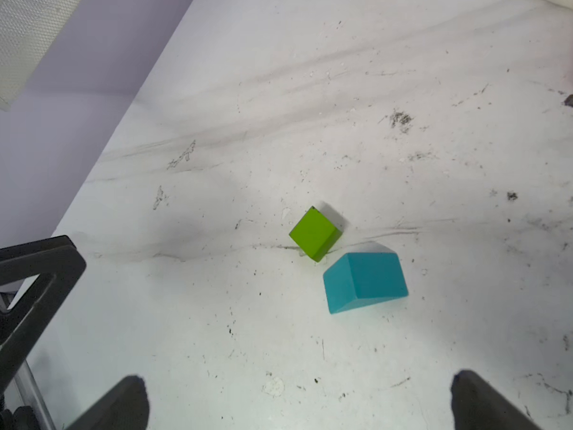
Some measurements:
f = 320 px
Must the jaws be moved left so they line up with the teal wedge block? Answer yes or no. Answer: no
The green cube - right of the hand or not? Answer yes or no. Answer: yes
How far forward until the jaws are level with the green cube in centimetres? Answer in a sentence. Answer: Along the gripper's pointing direction, the green cube lies ahead of the fingertips by 15cm.
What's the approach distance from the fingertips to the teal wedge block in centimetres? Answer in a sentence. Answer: The gripper's remaining advance to be level with the teal wedge block is 10cm.
